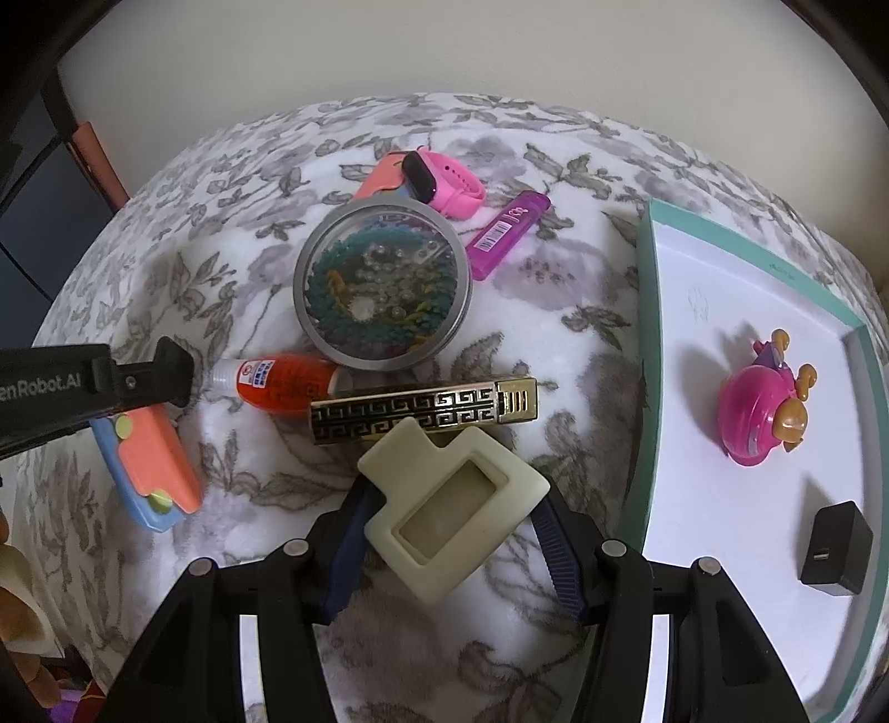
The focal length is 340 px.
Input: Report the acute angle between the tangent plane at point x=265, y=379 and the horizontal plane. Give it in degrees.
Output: 6
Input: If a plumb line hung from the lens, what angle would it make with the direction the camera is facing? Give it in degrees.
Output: 29
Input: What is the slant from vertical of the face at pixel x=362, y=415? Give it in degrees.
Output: 55
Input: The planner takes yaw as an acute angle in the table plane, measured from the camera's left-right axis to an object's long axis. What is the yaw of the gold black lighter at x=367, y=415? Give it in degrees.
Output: 8
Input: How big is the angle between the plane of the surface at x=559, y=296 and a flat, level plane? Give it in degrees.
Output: 0
